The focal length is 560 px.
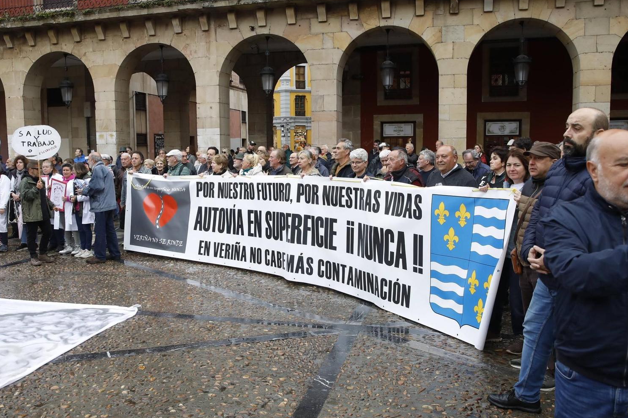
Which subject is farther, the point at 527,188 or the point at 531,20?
the point at 531,20

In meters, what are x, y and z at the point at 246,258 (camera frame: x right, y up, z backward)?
(-1.06, -0.77, -8.73)

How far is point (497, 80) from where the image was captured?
1930cm

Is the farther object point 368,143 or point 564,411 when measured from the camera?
point 368,143

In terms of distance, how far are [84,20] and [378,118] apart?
10.3m

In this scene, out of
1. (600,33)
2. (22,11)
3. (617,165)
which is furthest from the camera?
(22,11)

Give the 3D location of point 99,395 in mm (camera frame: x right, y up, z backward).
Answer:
(-1621, -1409, -4162)

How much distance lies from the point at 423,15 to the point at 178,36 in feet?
24.2

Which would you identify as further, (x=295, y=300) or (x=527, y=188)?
(x=295, y=300)

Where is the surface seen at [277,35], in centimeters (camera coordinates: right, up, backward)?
(-110, 514, -1656)

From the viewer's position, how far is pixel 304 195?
7803mm

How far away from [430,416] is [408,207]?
2614 millimetres

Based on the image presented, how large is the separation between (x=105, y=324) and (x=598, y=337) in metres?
4.98

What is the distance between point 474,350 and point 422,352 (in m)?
0.47

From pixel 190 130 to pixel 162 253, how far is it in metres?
15.7

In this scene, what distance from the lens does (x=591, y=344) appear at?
2169 millimetres

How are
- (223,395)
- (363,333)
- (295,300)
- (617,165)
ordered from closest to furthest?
(617,165) → (223,395) → (363,333) → (295,300)

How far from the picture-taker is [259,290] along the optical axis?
7431mm

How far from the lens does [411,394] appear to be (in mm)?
4223

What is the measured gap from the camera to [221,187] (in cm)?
916

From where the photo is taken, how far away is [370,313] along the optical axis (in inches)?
248

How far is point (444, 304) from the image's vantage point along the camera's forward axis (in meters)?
5.56

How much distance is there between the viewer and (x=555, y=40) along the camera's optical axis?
1858cm
